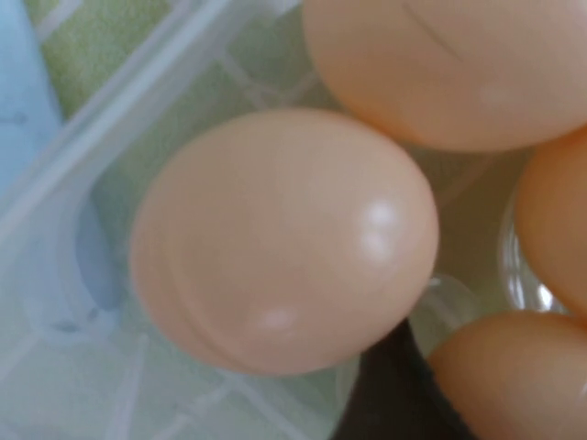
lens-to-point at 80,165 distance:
0.115 m
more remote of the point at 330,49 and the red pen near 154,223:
not in this picture
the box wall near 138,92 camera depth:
0.113 m
